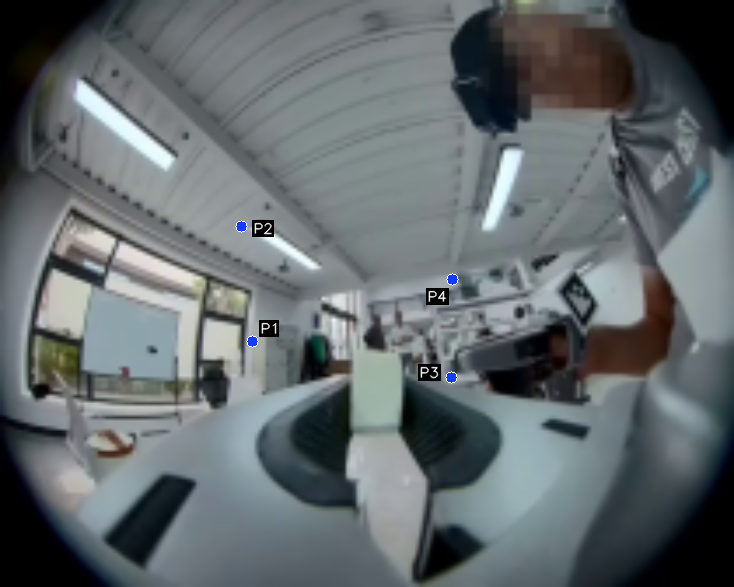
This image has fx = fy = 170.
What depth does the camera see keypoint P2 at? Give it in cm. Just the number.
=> 202
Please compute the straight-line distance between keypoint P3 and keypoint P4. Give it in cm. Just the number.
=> 597
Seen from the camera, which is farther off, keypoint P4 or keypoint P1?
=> keypoint P4
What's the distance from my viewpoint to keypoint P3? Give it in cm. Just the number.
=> 257
